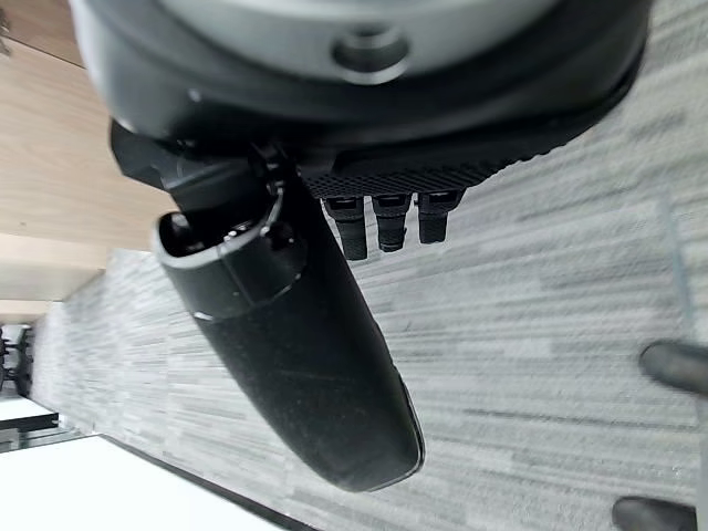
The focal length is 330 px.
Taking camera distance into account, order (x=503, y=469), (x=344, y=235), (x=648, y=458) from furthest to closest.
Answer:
(x=503, y=469) > (x=648, y=458) > (x=344, y=235)

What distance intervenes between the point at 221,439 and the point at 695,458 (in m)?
1.321

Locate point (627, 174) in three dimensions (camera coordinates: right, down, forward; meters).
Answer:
(0.429, -0.160, 0.523)

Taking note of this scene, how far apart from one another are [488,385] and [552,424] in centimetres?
11.4

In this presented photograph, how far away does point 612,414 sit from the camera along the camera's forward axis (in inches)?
20.10

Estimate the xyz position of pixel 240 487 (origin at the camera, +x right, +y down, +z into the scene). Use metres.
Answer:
(-0.387, 0.727, 1.162)

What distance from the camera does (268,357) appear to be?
0.064 metres

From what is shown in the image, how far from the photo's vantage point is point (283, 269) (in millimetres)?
58

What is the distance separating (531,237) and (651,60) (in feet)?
1.023

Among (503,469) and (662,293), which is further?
(503,469)

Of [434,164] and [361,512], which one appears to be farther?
[361,512]

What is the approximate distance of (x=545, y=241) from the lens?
1.941ft

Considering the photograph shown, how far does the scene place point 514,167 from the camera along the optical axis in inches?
25.05

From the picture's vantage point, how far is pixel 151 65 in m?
0.044

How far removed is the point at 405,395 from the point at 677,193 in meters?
0.619

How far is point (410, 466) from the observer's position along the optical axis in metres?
0.086

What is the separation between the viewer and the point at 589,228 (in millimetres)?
550

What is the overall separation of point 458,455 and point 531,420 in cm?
16.4

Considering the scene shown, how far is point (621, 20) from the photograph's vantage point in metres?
0.042

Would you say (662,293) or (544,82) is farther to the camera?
(662,293)

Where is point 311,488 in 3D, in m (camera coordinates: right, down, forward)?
(-0.114, 0.586, 0.931)

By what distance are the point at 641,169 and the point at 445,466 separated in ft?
2.050

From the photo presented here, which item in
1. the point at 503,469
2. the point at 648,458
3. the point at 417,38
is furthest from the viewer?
the point at 503,469
